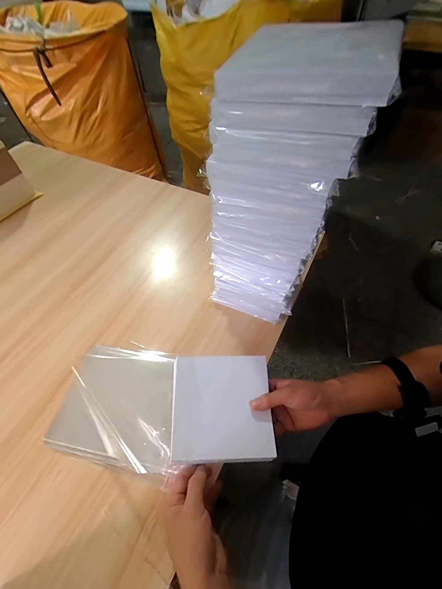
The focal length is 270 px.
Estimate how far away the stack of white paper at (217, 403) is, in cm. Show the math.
Edge pixels: (223, 355), (223, 463)
Real size ≈ 16.7 cm
Apparent size = 463 - 355 = 108 px
Depth = focal length · real size / apparent size = 270 · 16.7 / 108 = 41.8 cm
